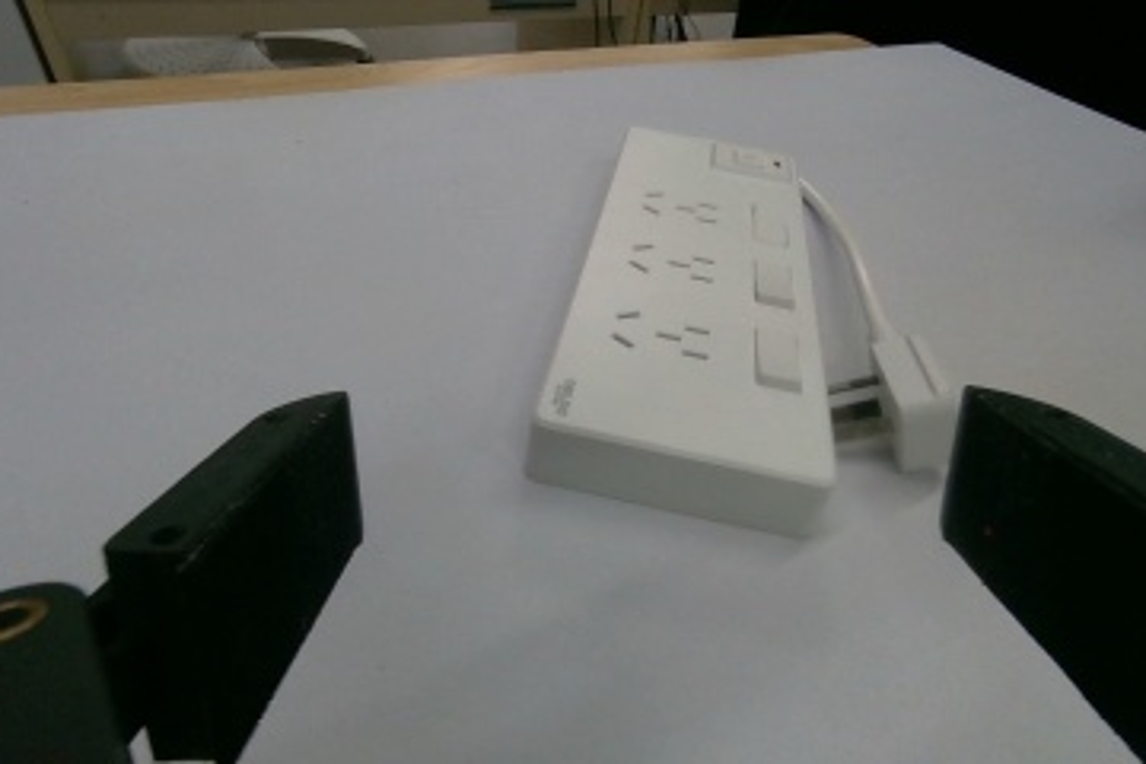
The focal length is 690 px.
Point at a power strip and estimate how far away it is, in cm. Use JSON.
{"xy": [692, 342], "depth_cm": 22.4}
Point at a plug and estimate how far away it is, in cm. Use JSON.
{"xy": [915, 399], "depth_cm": 20.5}
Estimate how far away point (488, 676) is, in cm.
16.3
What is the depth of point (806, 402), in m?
0.21
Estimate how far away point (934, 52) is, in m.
0.61
